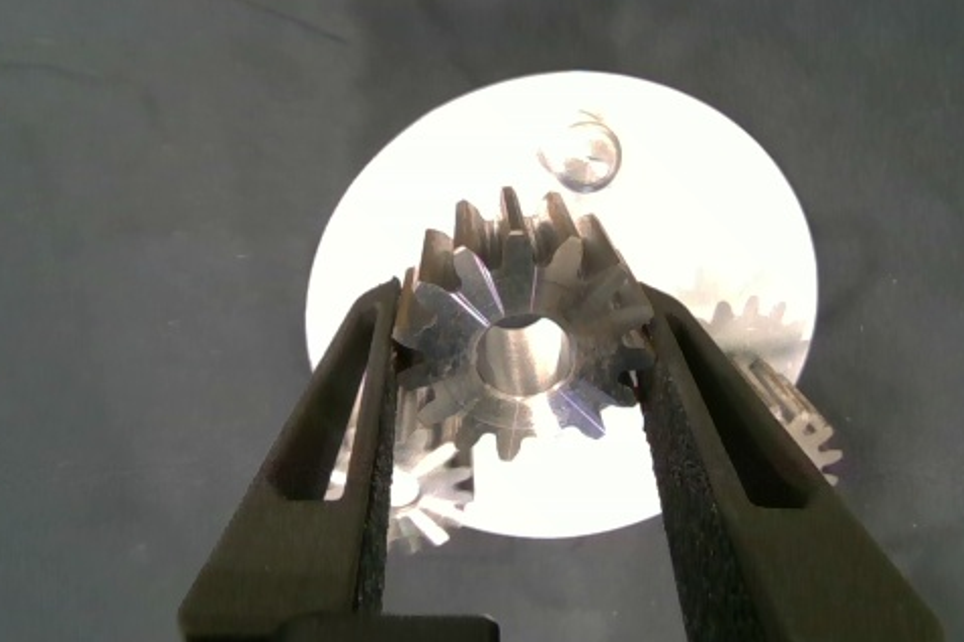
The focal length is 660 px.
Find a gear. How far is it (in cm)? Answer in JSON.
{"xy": [525, 314], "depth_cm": 10.4}
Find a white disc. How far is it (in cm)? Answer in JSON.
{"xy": [695, 207], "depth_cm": 17.1}
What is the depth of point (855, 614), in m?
0.064
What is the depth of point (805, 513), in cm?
7.5
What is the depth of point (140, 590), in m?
0.227
